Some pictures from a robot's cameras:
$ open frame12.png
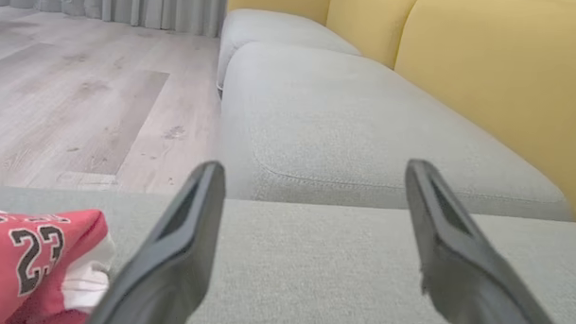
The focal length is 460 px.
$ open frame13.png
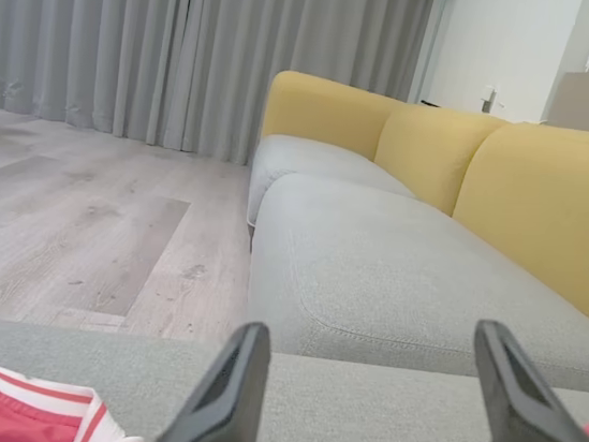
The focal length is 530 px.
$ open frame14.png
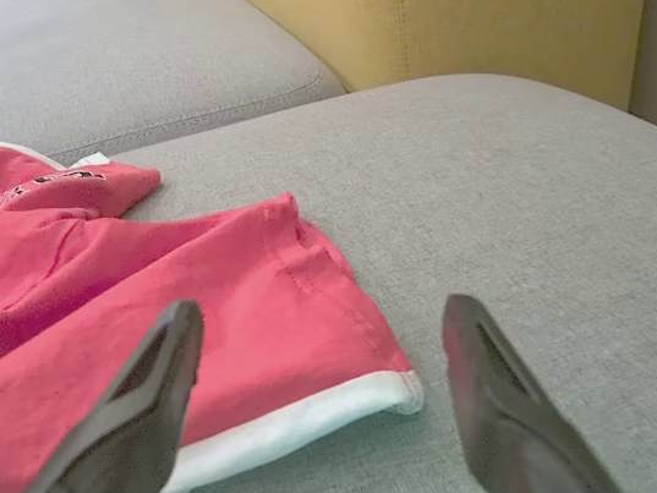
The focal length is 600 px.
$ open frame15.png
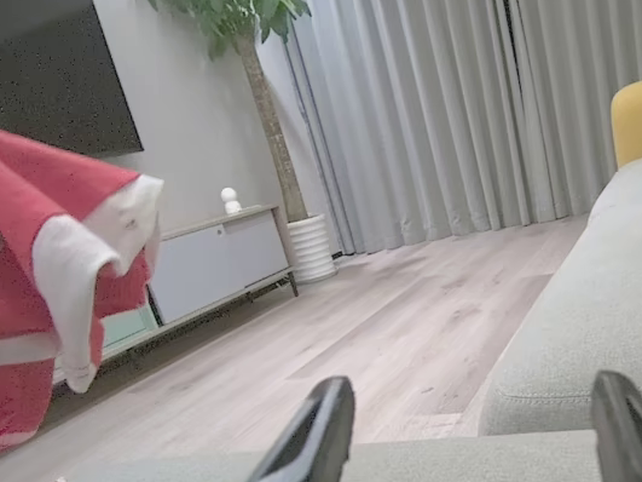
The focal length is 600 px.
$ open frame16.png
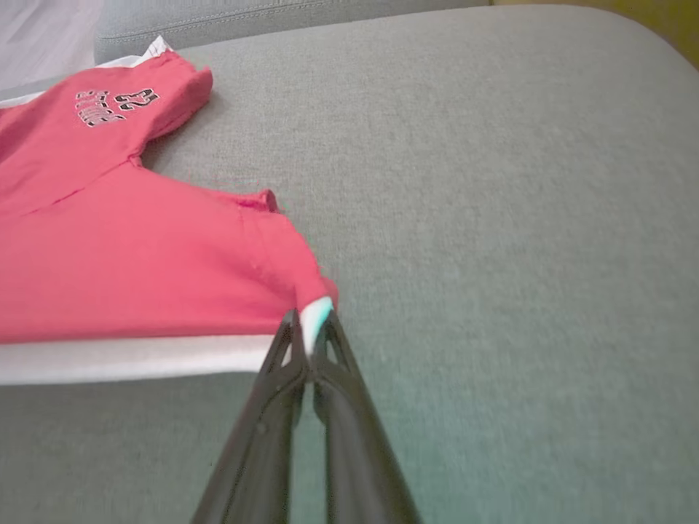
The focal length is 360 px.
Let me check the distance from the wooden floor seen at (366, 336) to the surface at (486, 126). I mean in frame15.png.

1.97m

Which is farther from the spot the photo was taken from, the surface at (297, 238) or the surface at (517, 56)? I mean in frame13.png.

The surface at (517, 56)

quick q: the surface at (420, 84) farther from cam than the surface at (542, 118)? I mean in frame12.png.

Yep

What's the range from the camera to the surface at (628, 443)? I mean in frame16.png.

0.17m

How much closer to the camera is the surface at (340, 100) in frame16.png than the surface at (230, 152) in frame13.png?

3.34m

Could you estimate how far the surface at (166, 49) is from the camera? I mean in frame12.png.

2.83m

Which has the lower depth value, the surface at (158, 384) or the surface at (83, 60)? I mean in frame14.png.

The surface at (158, 384)

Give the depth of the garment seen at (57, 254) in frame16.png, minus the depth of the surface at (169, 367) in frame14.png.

0.11m

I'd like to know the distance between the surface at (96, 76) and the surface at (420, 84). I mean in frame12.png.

1.40m

